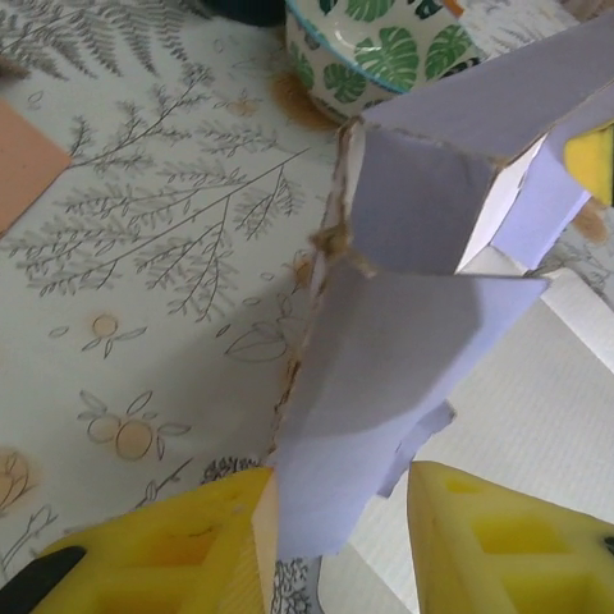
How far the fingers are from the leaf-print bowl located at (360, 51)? 29.5 centimetres
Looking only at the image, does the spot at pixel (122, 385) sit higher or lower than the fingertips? higher
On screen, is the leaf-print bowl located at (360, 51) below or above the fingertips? above
